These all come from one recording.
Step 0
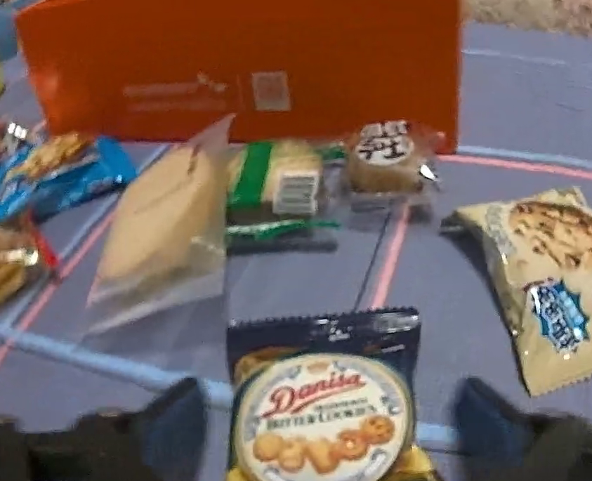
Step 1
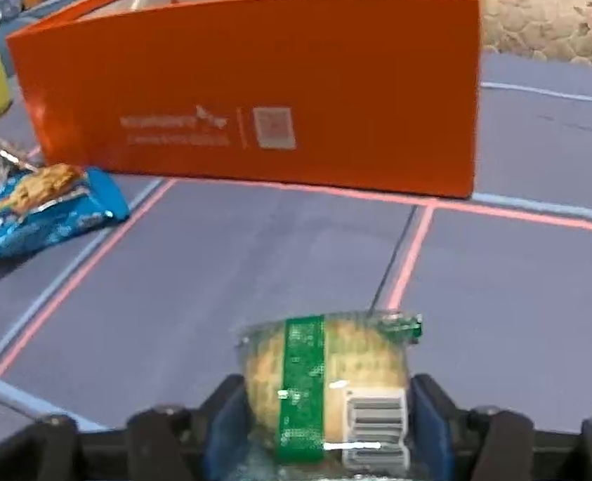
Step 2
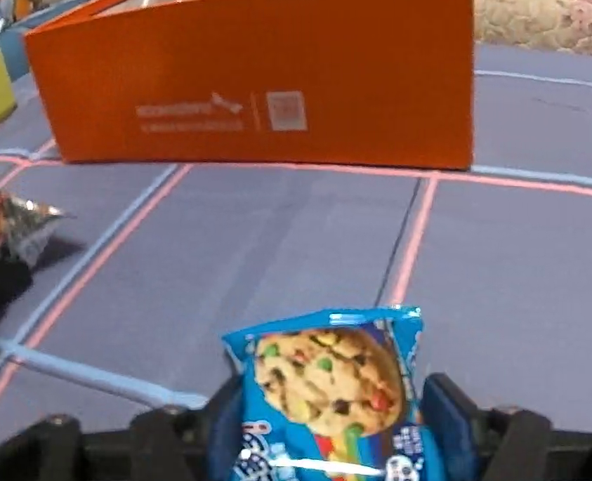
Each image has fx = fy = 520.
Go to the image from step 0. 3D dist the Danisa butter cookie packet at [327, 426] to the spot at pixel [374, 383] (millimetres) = 20
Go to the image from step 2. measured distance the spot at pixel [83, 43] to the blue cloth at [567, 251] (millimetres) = 294
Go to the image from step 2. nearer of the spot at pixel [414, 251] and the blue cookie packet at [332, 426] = blue cookie packet at [332, 426]
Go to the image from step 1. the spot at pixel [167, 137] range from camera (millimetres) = 288
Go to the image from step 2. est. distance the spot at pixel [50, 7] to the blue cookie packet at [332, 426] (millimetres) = 1504
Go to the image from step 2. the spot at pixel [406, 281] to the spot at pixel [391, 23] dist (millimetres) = 122
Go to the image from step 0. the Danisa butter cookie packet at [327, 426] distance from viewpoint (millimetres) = 138
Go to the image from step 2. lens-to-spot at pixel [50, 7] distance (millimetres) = 1251
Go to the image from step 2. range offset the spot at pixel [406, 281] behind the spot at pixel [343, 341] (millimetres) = 70
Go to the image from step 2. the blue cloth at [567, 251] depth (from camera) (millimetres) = 209
